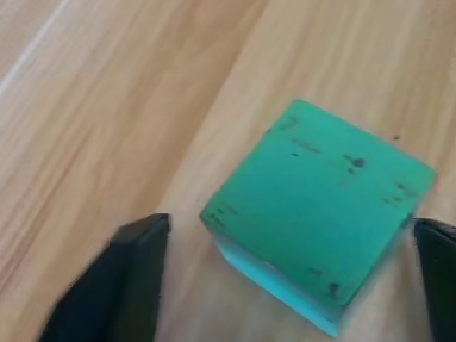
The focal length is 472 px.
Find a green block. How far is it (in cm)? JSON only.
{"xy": [318, 213], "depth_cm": 10.3}
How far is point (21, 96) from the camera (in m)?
0.184
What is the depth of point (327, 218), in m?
0.103
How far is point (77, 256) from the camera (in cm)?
15.2
